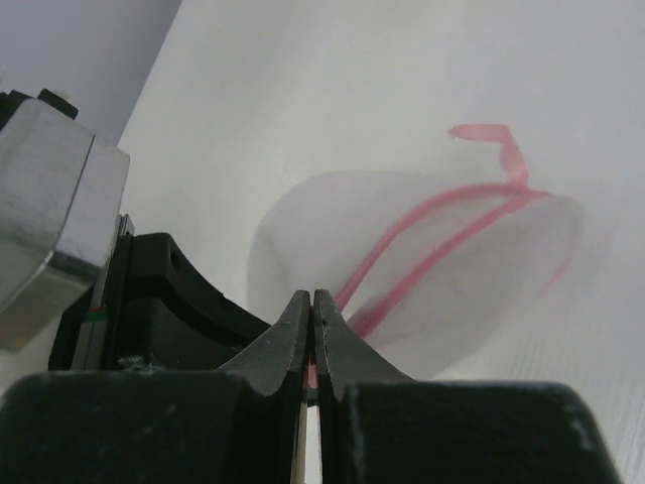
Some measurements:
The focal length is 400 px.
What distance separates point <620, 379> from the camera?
It's 26.1 cm away.
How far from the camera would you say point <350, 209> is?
Maybe 39.2 cm.
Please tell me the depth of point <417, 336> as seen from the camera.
The depth is 32.9 cm.
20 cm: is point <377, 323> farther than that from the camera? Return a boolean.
True
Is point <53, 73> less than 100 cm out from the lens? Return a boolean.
True
